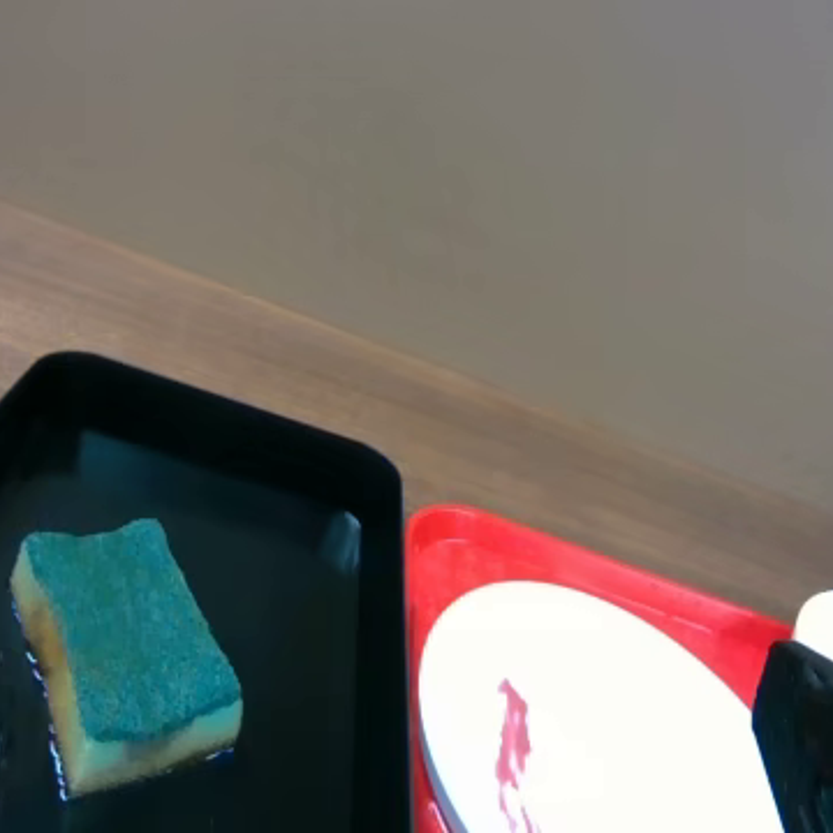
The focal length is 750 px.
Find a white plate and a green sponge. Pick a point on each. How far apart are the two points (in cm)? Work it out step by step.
White plate: pixel (642, 762), depth ≈ 33.6 cm
Green sponge: pixel (133, 662), depth ≈ 24.8 cm
Offset in the image plane ≈ 21.3 cm
Depth offset = 33.6 - 24.8 = 8.8 cm
Distance = sqrt(offset in the image plane^2 + depth offset^2) = sqrt(21.3^2 + 8.8^2) = 23.0 cm
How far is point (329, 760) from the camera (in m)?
0.28
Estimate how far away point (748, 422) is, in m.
0.65
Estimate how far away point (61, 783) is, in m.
0.23
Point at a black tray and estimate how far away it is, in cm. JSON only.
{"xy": [107, 447], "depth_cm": 38.0}
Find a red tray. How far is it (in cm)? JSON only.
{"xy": [470, 551], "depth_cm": 42.2}
